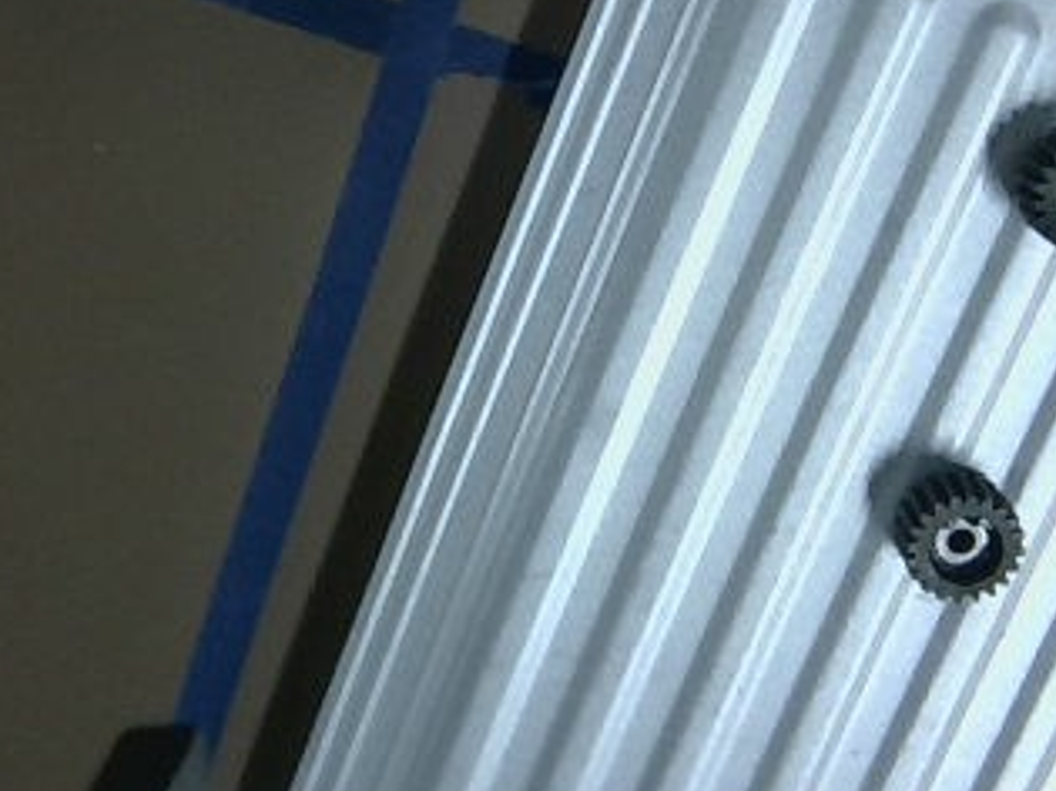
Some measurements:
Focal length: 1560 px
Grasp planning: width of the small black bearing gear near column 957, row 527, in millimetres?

21 millimetres

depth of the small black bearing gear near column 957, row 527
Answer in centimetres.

28.3 centimetres

